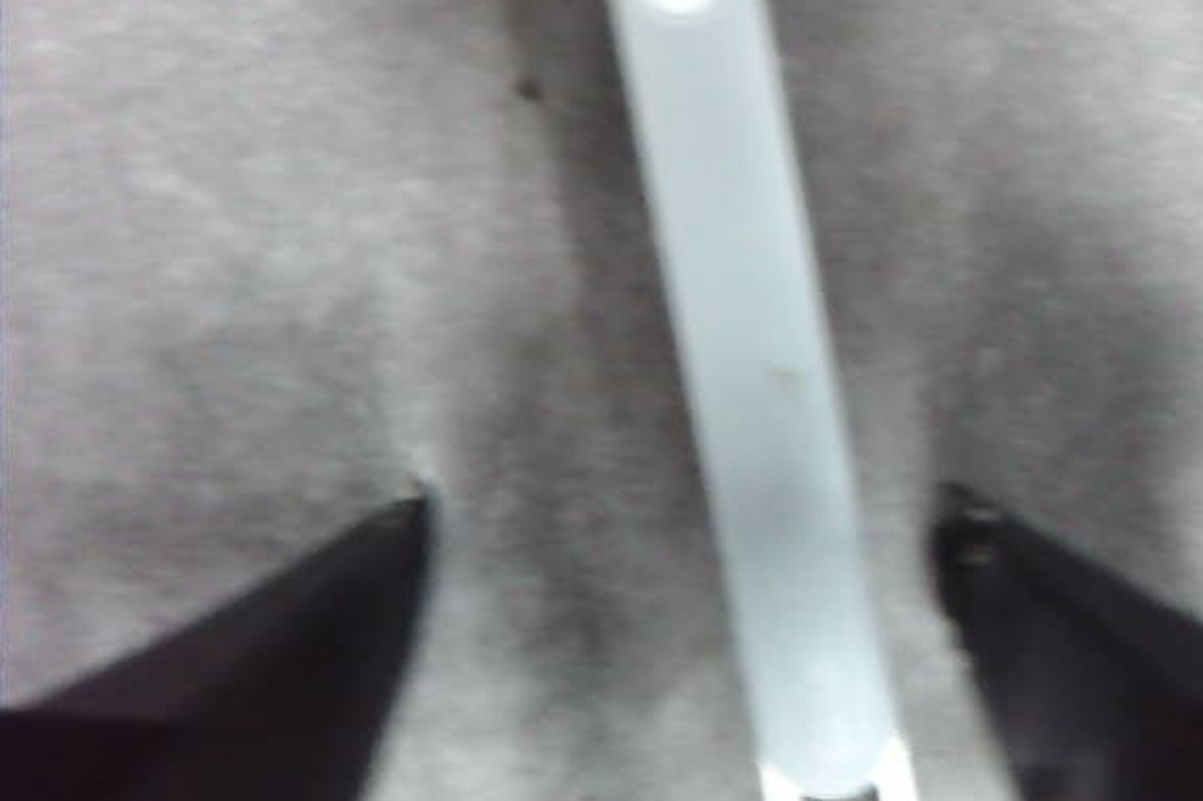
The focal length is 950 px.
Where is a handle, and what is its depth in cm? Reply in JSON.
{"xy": [724, 286], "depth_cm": 11.1}
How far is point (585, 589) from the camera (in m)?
0.132
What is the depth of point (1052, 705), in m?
0.100
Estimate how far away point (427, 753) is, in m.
0.130
